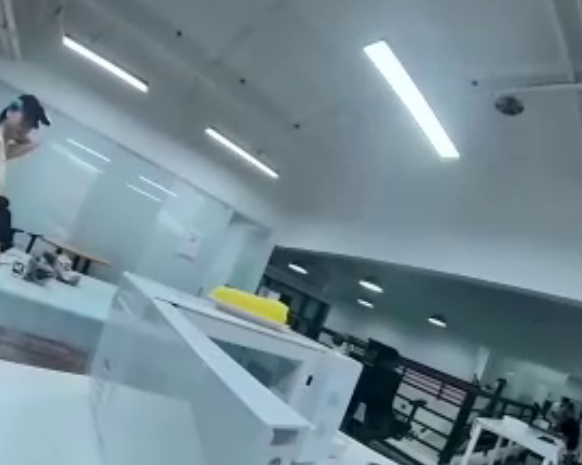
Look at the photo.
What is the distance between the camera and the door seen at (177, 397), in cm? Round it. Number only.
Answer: 23
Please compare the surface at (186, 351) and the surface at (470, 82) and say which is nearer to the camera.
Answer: surface at (186, 351)
